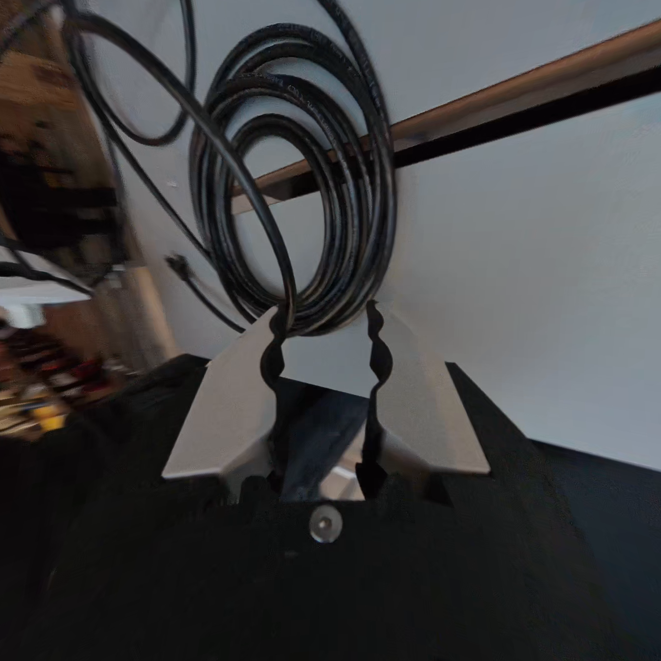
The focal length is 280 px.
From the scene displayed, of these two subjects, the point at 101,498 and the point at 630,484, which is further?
the point at 630,484

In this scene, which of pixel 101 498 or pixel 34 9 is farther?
pixel 34 9

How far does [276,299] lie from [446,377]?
0.176 meters

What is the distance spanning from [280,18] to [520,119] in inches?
5.65

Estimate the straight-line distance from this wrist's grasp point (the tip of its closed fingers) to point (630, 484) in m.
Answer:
0.229

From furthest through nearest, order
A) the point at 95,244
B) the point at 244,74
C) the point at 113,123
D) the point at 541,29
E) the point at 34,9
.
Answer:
1. the point at 95,244
2. the point at 113,123
3. the point at 34,9
4. the point at 244,74
5. the point at 541,29

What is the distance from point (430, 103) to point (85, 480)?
42.2cm

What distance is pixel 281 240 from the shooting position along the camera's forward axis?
12.7 centimetres

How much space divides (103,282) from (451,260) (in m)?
3.727

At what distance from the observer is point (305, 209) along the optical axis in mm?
194

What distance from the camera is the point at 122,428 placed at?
0.337 meters

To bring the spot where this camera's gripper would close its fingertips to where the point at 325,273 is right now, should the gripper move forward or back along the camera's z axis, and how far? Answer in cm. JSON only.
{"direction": "forward", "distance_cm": 3.3}

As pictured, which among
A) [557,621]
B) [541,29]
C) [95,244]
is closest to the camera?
[557,621]

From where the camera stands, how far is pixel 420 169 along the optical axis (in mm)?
143

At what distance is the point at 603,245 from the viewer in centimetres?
11.4

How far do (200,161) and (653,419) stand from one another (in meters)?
0.318

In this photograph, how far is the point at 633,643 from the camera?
34.0 centimetres

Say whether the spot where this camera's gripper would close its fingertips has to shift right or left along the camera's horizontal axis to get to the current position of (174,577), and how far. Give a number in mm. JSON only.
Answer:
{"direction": "left", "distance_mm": 23}

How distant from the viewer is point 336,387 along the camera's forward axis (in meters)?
0.243

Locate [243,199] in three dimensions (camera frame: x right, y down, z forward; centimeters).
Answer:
(-7.1, -10.6, 22.5)

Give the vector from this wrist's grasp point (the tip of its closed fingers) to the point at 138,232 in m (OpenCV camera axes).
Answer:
(-0.245, -0.113, 0.203)

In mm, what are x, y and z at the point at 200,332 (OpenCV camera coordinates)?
(-165, 2, 354)

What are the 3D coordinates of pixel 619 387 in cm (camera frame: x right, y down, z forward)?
(13.5, 2.6, 12.9)

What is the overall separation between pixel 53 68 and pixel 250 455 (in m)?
2.793

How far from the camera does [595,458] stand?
0.584 ft

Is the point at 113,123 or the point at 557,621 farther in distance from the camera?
the point at 113,123

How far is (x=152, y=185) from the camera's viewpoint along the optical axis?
0.286 m
